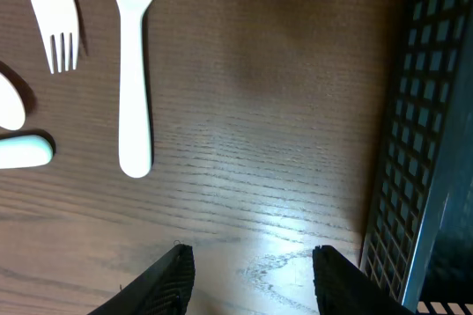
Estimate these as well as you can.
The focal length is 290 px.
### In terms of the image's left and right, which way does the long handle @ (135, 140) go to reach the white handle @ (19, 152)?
left

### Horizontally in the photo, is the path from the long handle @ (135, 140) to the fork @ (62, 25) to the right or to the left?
left

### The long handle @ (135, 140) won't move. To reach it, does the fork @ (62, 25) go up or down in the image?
down

